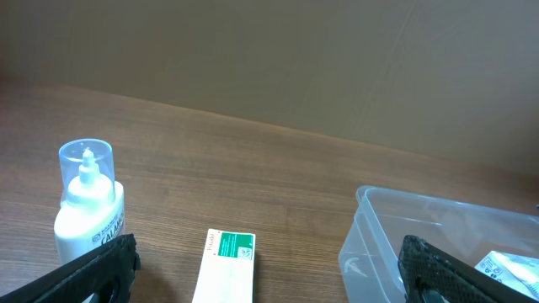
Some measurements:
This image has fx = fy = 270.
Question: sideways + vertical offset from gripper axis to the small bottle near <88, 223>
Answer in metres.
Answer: The gripper should go 0.124 metres left and 0.053 metres down.

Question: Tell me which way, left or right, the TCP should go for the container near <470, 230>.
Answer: I'm going with right.

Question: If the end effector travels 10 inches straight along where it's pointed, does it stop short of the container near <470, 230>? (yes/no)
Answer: no

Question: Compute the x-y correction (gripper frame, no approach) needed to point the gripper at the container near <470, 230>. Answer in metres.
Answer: The in-plane displacement from the gripper axis to the container near <470, 230> amounts to 0.235 metres right and 0.150 metres down.

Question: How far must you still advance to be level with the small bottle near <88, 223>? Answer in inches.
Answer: Close to 2.9 inches.

